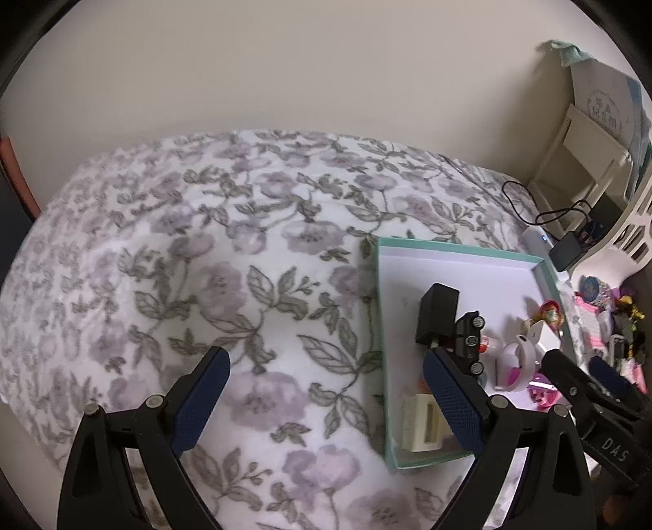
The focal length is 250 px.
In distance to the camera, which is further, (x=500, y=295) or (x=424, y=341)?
(x=500, y=295)

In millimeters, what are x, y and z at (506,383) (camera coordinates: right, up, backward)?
(194, -111, -200)

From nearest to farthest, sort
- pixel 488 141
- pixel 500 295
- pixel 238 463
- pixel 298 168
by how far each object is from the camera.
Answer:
pixel 238 463 < pixel 500 295 < pixel 298 168 < pixel 488 141

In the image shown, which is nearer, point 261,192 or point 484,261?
point 484,261

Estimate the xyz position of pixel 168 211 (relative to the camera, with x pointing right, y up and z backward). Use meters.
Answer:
(-0.236, 0.104, -0.313)

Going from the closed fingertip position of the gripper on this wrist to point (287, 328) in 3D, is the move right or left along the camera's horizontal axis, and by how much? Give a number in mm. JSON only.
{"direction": "left", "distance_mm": 36}

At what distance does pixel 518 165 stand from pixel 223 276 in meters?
0.707

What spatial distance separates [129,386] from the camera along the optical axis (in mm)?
186

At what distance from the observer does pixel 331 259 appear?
0.284 m

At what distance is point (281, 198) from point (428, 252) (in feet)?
0.669

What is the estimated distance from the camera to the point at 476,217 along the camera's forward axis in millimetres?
341

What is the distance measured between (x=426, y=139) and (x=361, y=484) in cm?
59.4

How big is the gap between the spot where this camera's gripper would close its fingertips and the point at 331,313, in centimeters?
11.9

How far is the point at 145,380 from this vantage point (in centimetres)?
19.3

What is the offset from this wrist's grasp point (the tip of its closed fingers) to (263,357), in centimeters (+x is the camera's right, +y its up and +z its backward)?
(-5.7, -3.7, -9.1)

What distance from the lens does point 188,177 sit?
1.178 feet

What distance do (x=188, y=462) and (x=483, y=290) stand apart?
379 mm

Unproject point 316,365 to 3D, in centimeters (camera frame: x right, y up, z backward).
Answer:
(-0.8, -7.9, -22.1)

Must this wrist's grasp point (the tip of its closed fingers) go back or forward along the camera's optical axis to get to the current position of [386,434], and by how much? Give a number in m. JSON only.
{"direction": "forward", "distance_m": 0.045}

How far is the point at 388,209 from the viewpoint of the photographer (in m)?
0.333

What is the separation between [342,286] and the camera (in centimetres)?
26.6

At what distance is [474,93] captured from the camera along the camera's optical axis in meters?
0.344

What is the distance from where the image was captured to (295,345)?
0.754ft

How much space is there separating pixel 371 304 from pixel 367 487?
0.601ft

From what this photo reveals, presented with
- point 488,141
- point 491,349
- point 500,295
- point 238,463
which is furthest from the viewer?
point 488,141

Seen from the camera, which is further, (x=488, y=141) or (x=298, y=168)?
(x=488, y=141)

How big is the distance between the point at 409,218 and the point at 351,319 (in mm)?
165
